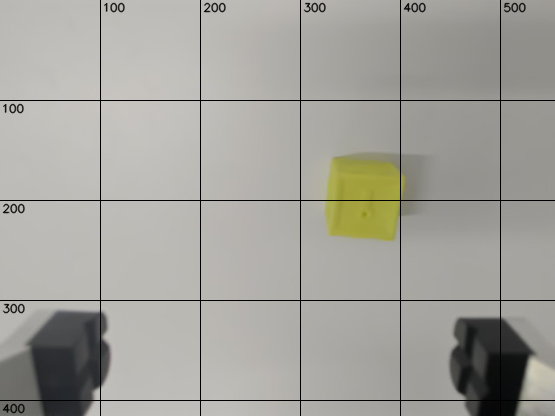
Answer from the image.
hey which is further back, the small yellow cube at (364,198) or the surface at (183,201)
the surface at (183,201)
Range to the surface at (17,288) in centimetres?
43.9 cm
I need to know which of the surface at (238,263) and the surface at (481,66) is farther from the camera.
the surface at (238,263)
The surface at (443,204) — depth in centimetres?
40.4 cm
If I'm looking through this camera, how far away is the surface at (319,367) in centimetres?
46.6 cm
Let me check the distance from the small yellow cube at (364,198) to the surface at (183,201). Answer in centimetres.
16.7 cm
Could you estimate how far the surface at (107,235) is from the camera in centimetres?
41.9 cm
